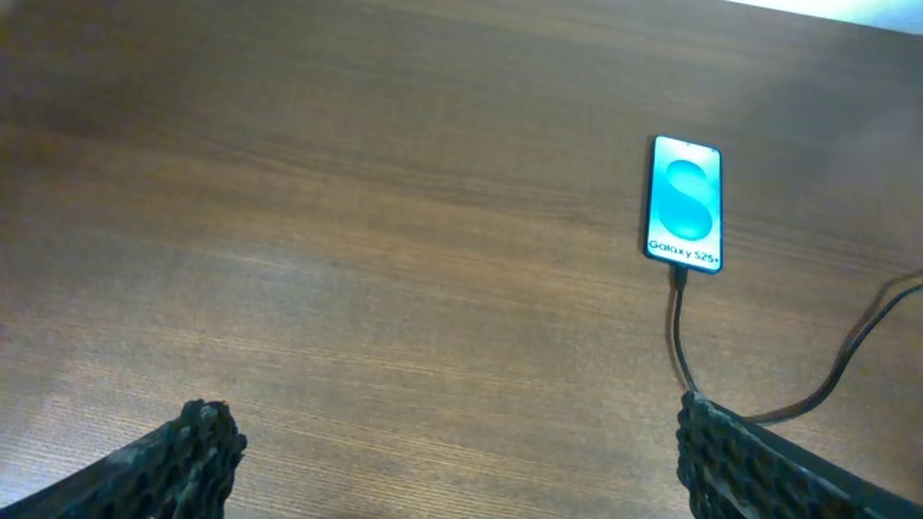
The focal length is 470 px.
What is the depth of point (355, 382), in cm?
37.5
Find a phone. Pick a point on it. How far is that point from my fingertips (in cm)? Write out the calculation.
Where the fingertips would meet: pixel (457, 426), depth ≈ 9.5 cm
Phone: pixel (684, 242), depth ≈ 45.7 cm
Ahead = object depth - fingertip depth = 45.7 - 9.5 = 36.2 cm
Right of the fingertips ≈ 21.8 cm
Down from the fingertips ≈ -5.1 cm
Distance = sqrt(ahead^2 + right^2 + down^2) = sqrt(36.2^2 + 21.8^2 + (-5.1)^2) = 42.6 cm
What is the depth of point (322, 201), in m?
0.446
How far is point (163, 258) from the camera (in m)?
0.405
